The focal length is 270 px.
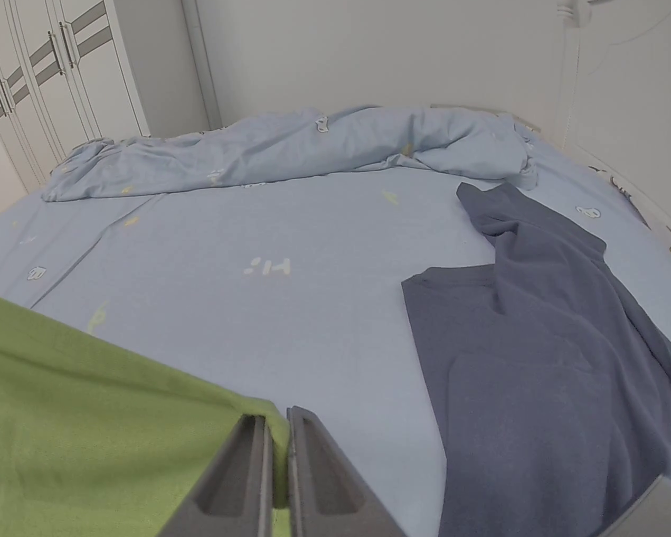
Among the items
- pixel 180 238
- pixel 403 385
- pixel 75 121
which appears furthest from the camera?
pixel 75 121

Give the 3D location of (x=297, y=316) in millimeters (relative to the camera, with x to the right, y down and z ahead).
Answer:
(-33, 42, 239)

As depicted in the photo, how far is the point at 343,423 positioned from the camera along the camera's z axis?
169 millimetres

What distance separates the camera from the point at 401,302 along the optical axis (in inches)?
9.99

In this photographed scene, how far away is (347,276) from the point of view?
0.279 m

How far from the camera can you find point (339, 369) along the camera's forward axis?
0.656 ft

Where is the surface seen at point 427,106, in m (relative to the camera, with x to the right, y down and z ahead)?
(0.469, -0.763, 1.207)

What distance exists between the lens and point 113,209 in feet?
1.430

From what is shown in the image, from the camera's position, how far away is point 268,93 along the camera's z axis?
49.15 inches

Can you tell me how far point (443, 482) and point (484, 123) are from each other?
1.954 feet

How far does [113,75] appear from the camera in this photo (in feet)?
2.467

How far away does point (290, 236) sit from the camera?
1.104ft

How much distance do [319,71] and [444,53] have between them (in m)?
0.592

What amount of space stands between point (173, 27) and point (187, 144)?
0.965m

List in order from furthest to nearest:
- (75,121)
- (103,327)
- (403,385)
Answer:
(75,121)
(103,327)
(403,385)

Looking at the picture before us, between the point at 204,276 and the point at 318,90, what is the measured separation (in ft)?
4.268

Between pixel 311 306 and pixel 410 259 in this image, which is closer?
pixel 311 306

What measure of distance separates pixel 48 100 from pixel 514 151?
192.9cm

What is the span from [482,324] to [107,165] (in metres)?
0.890

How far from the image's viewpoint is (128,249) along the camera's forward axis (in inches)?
12.61

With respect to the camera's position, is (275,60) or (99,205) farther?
(275,60)

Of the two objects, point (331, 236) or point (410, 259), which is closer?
point (410, 259)

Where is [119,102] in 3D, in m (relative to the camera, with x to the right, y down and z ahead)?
(-0.899, -0.743, 0.835)
